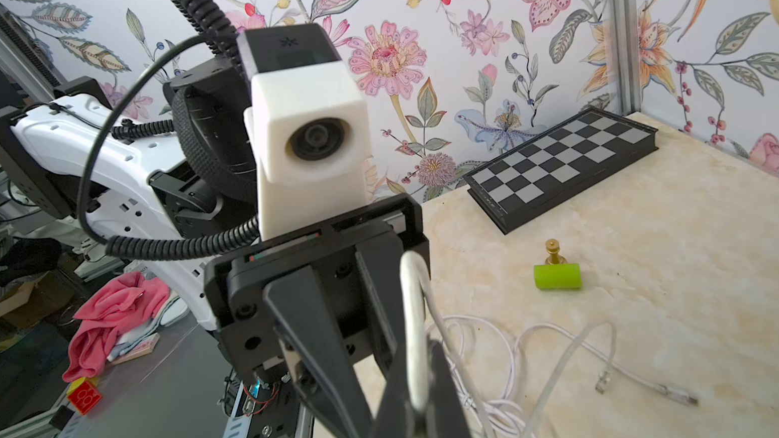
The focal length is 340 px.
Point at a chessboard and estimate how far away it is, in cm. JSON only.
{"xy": [597, 142], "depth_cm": 62.2}
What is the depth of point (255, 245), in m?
0.153
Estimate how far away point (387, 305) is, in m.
0.123
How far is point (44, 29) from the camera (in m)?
0.557
